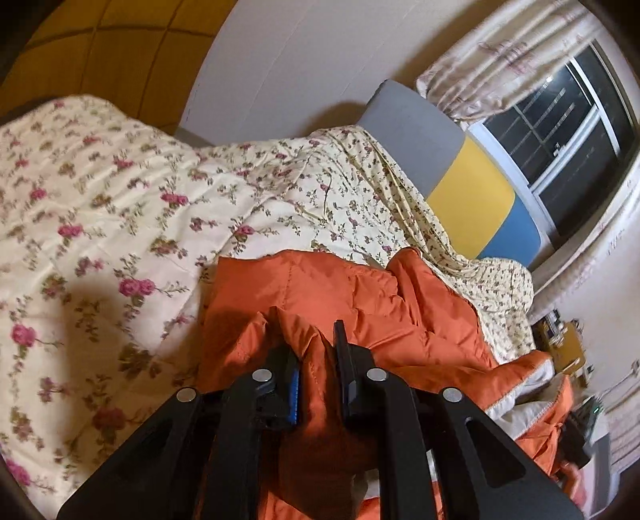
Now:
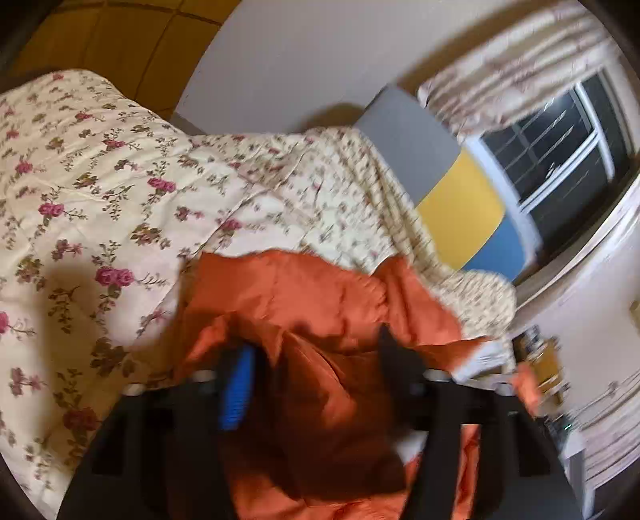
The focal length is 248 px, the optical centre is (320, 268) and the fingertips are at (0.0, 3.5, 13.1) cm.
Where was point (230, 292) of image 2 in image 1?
[247, 293]
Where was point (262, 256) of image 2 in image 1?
[276, 257]
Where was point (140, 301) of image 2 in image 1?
[162, 307]
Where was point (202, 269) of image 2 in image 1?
[220, 274]
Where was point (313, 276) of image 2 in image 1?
[326, 272]
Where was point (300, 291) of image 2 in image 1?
[314, 288]
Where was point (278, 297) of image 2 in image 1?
[293, 294]
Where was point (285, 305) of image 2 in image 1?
[300, 302]
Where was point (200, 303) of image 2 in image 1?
[219, 305]
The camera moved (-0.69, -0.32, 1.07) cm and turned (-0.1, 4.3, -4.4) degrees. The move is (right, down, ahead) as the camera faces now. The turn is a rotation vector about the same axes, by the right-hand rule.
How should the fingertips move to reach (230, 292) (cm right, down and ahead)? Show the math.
In image 1: (247, 293)
Lens distortion: small
Without the rotation = (247, 293) rotated by (0.1, -4.3, 4.4) degrees = (225, 287)
Disparity in x = 225 - 230 = -5 px, too small to triangulate
Depth ≈ 15.5 cm
Right of the camera ≈ -5.9 cm
Down from the camera ≈ 1.6 cm
From the fingertips = (right, down, depth) - fingertips = (-5.9, 1.6, 15.5) - (0.0, 3.5, 13.1) = (-5.9, -1.9, 2.4) cm
If I closed now, would that point be between the fingertips? no
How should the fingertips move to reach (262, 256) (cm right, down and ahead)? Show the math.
In image 1: (276, 257)
Lens distortion: small
Without the rotation = (276, 257) rotated by (0.1, -4.3, 4.4) degrees = (258, 252)
Disparity in x = 258 - 262 = -4 px, too small to triangulate
Depth ≈ 18.3 cm
Right of the camera = (x - centre x) * depth / focal length = (262 - 320) * 18.3 / 248 = -4.3 cm
Down from the camera = (y - centre y) * depth / focal length = (256 - 268) * 18.3 / 248 = -0.9 cm
From the fingertips = (right, down, depth) - fingertips = (-4.3, -0.9, 18.3) - (0.0, 3.5, 13.1) = (-4.3, -4.4, 5.2) cm
If I closed now, would that point be between the fingertips? no
